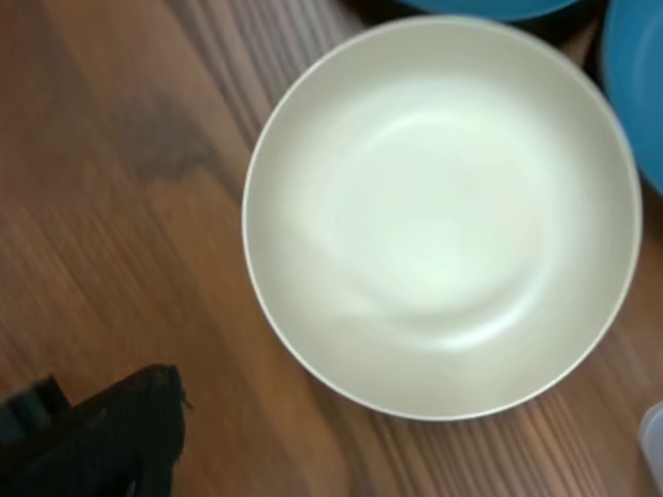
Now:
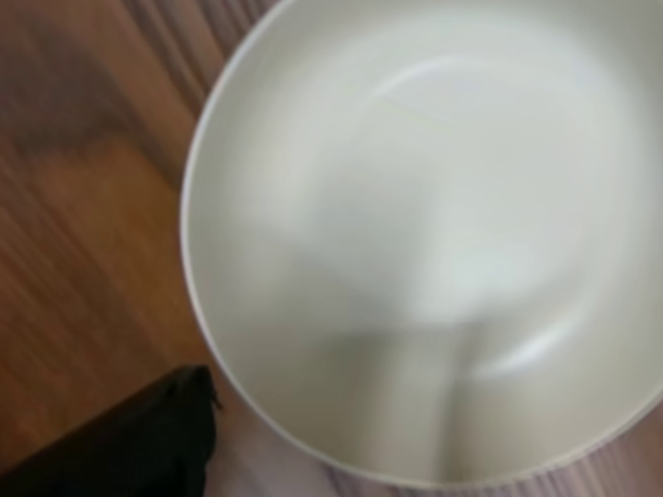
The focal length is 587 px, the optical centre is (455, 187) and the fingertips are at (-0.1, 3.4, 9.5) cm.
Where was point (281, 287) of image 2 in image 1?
[314, 276]
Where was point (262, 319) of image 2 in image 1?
[296, 292]
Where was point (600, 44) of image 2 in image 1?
[523, 101]
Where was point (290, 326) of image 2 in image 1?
[317, 302]
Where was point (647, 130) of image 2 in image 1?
[565, 162]
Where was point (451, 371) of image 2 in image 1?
[437, 344]
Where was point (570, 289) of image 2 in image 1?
[524, 282]
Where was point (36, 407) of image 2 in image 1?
[126, 363]
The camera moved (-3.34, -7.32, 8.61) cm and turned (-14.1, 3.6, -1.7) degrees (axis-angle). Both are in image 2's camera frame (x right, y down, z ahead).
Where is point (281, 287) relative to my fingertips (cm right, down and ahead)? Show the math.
Match in image 1: (314, 276)
Lens distortion: small
Corrected for the turn = (314, 276) rotated by (14.1, -3.6, 1.7) degrees = (275, 126)
Disparity in y = 126 - 287 = -161 px
Pixels from centre = 126 - 187 = -61 px
Depth = (focal length × move down - pixels from centre × move ahead) / disparity = (587 × (-7.32) - (-61) × 8.61) / (-161) = (-4296.84 - (-525.21)) / (-161) = -3771.63 / (-161) = 23.4 cm
Right of the camera = (x - centre x) × depth / focal length = (281 - 455) × 23.4 / 587 = -6.9 cm
Down from the camera = (y - centre y) × depth / focal length = (287 - 187) × 23.4 / 587 = 4.0 cm
From the fingertips = (right, down, depth) - fingertips = (-6.9, 4.0, 23.4) - (-0.1, 3.4, 9.5) = (-6.8, 0.6, 13.9) cm
Would the fingertips close on that exact spot? no
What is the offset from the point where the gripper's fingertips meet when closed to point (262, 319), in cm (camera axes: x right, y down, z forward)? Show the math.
Match in image 1: (296, 292)
Lens distortion: small
Corrected for the turn = (296, 292) rotated by (14.1, -3.6, 1.7) degrees = (257, 142)
Disparity in y = 142 - 319 = -177 px
Pixels from centre = 142 - 187 = -45 px
Depth = (focal length × move down - pixels from centre × move ahead) / disparity = (587 × (-7.32) - (-45) × 8.61) / (-177) = (-4296.84 - (-387.45)) / (-177) = -3909.39 / (-177) = 22.1 cm
Right of the camera = (x - centre x) × depth / focal length = (262 - 455) × 22.1 / 587 = -7.3 cm
Down from the camera = (y - centre y) × depth / focal length = (319 - 187) × 22.1 / 587 = 5.0 cm
From the fingertips = (right, down, depth) - fingertips = (-7.3, 5.0, 22.1) - (-0.1, 3.4, 9.5) = (-7.2, 1.6, 12.6) cm
Would the fingertips close on that exact spot? no
